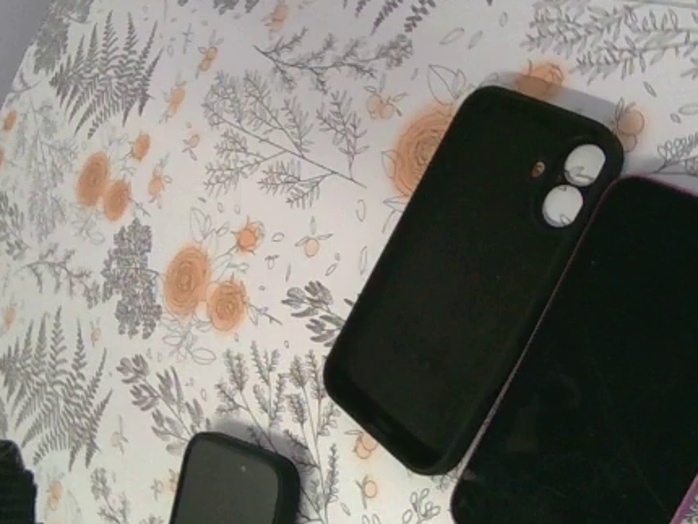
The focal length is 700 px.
To get the case at (474, 271) over to the phone, would it have to go right or left in the image? right
If you start at the phone and move toward the case at (474, 271) in the picture, do you go down or up? up
